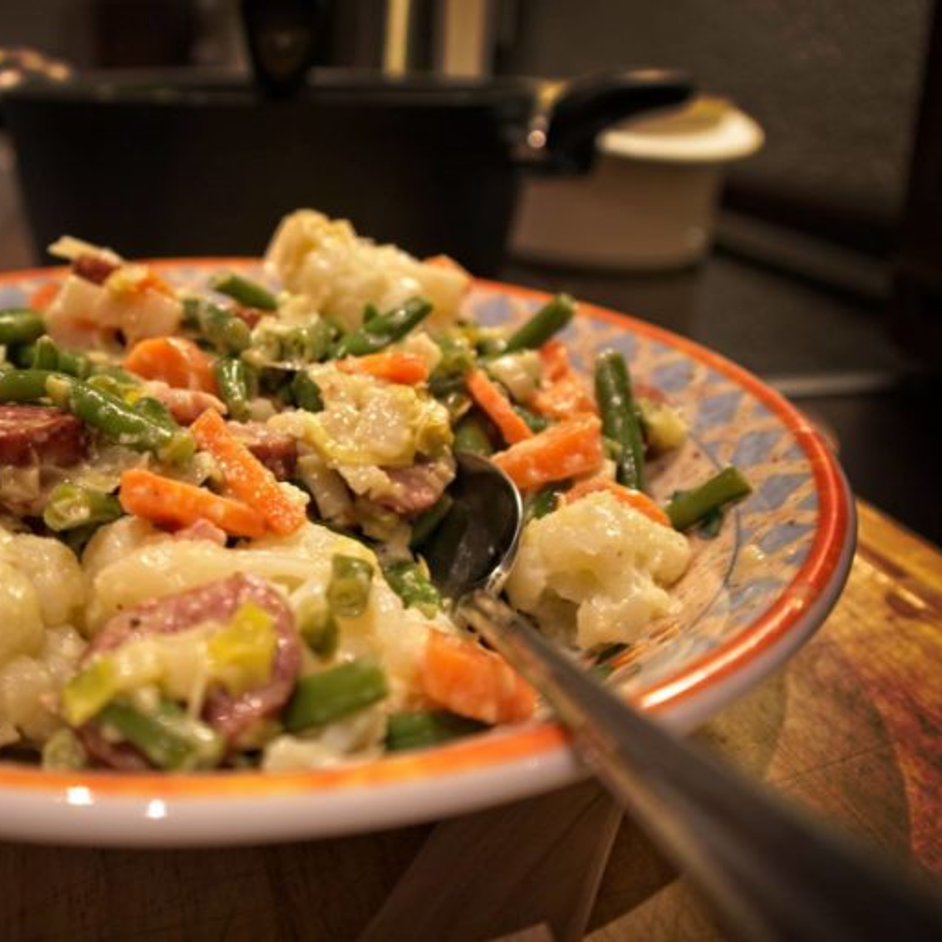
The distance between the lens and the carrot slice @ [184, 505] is 259 mm.
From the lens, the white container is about 539 mm away.
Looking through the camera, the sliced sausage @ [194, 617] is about 230 mm away.
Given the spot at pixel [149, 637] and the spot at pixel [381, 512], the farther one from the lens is the spot at pixel [381, 512].
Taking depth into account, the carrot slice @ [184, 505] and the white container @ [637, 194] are 340 mm apart.
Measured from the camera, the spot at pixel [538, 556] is 275 mm away.
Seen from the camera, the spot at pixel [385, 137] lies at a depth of 404 mm.
